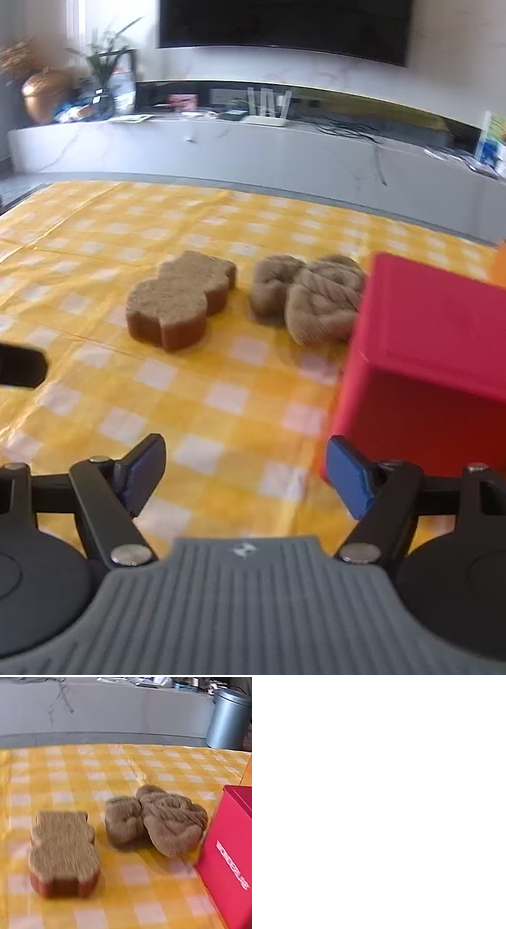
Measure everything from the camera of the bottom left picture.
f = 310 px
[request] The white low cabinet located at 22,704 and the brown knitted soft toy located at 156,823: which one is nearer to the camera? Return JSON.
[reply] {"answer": "brown knitted soft toy"}
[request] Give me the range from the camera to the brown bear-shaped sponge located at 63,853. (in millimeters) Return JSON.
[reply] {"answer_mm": 310}
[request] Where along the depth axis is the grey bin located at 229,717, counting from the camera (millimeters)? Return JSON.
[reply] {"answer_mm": 1777}
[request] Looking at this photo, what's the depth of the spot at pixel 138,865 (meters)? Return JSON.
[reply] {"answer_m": 0.357}
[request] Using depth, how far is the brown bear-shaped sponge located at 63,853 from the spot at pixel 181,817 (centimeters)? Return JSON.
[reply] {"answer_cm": 14.7}
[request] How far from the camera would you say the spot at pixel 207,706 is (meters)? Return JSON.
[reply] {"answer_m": 1.920}
